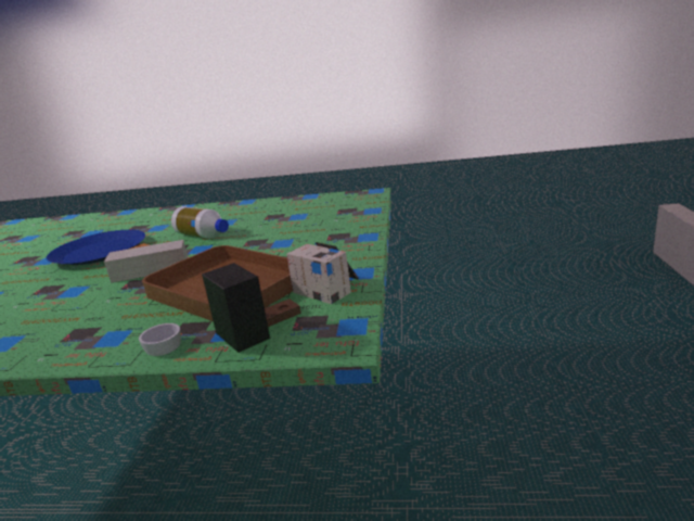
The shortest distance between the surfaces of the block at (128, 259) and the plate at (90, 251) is 7.0 centimeters.
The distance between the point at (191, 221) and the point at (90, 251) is 25.3 centimeters.
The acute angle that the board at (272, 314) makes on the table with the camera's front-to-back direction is 58°.
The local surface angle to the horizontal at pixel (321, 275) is 89°.
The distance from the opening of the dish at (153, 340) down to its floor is 2.1 centimeters.
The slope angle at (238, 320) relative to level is 90°.
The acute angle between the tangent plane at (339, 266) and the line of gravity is 0°.
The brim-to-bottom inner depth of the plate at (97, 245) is 1.5 centimeters.
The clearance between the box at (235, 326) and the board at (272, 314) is 0.7 centimeters.
